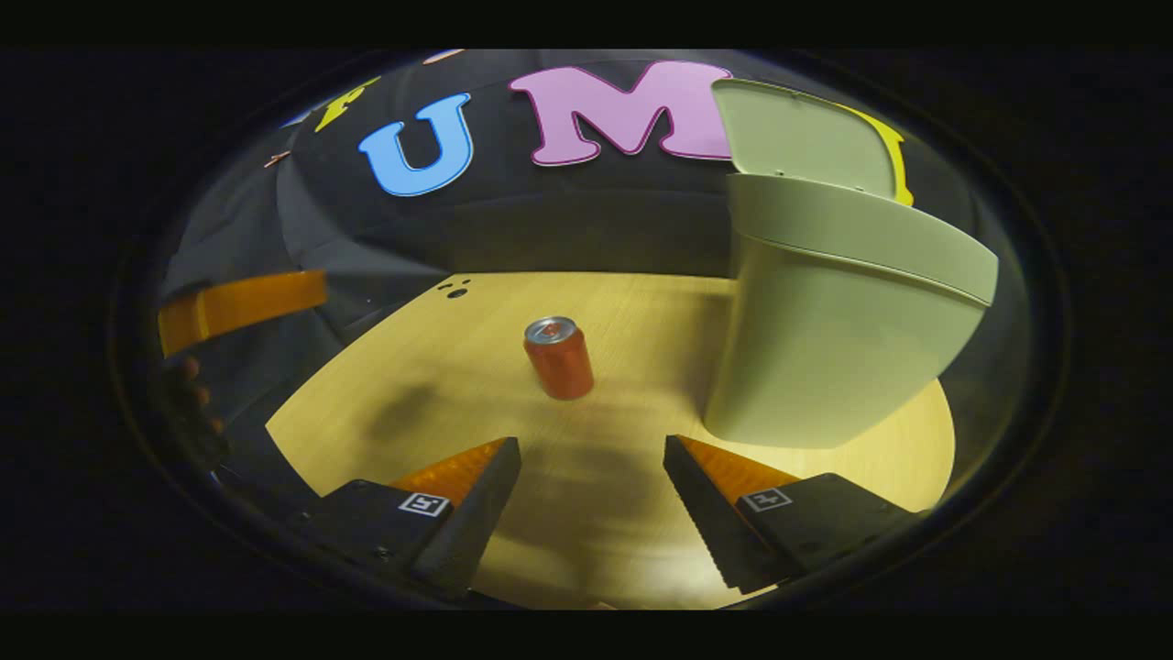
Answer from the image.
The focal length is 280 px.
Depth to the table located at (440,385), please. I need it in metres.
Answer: 0.367 m
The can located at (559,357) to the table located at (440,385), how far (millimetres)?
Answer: 217 mm
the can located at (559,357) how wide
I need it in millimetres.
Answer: 59 mm
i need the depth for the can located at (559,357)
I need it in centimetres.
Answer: 27.5 cm
